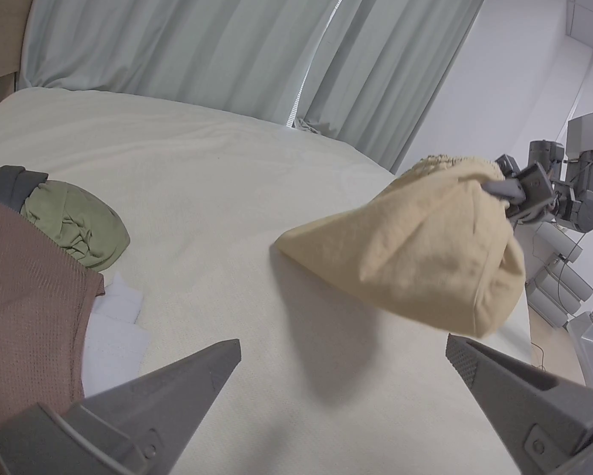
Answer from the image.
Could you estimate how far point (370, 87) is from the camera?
53.6 in.
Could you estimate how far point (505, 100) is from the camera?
48.9 in.
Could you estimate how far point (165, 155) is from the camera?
16.1 in.
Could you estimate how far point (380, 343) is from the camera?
9.1 in.
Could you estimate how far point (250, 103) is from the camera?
43.5 in.
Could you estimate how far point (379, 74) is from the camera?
51.2 in.
